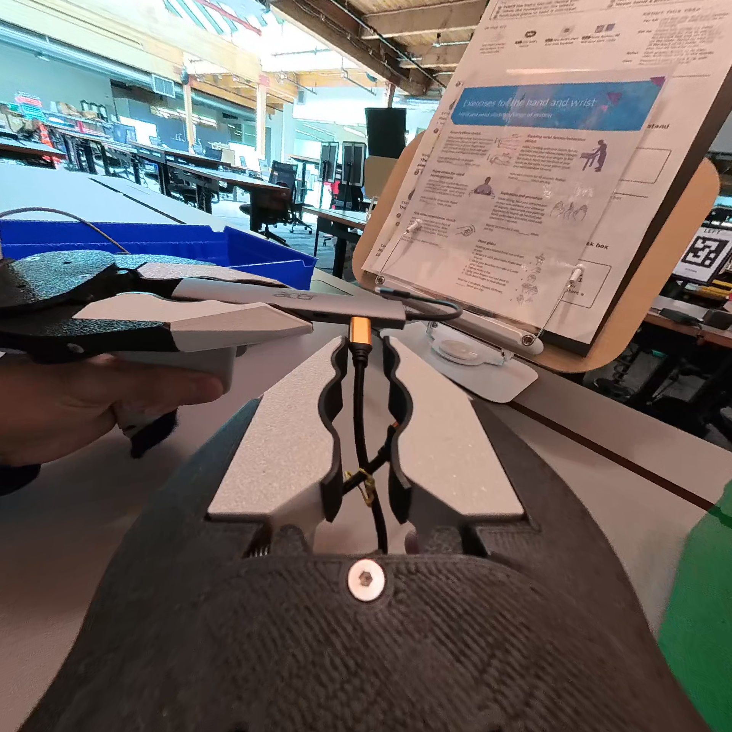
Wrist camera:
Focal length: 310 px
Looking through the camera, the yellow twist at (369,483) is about 0.133 m away.
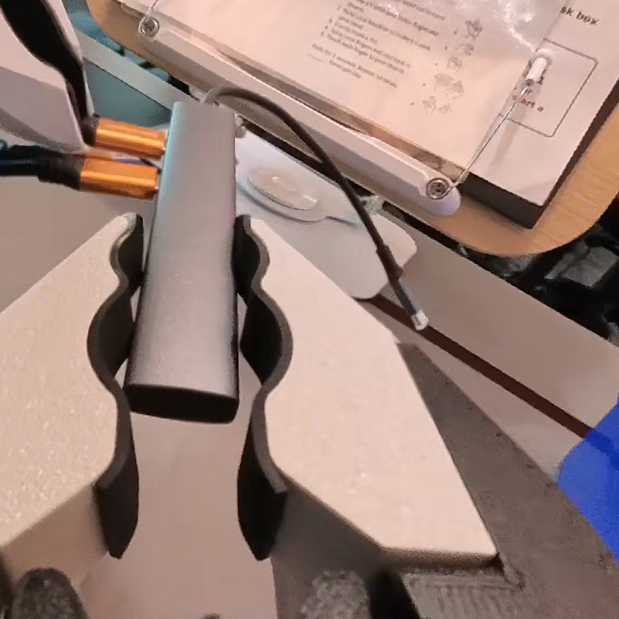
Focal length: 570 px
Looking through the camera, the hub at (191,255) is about 0.123 m away.
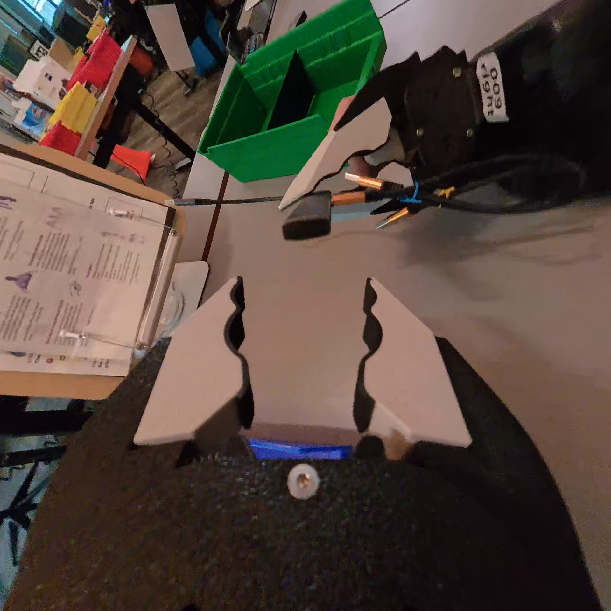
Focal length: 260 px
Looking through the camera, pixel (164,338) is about 0.090 m away.
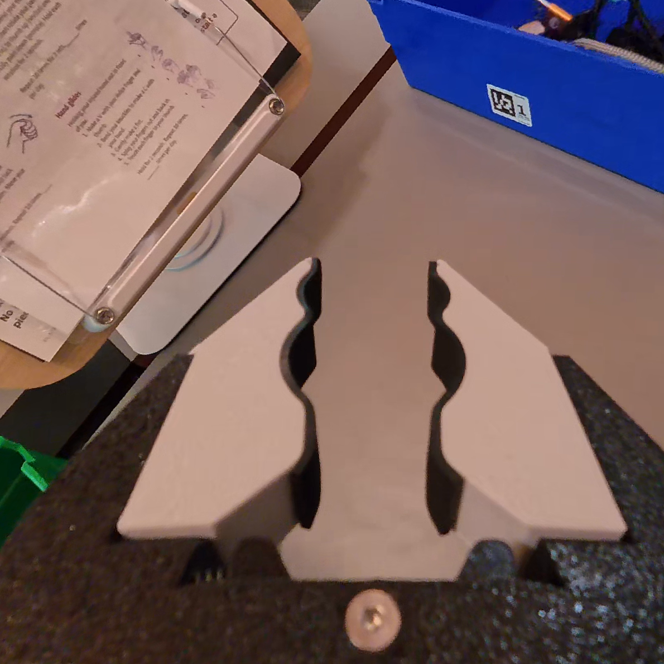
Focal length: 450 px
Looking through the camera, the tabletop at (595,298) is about 0.281 m away.
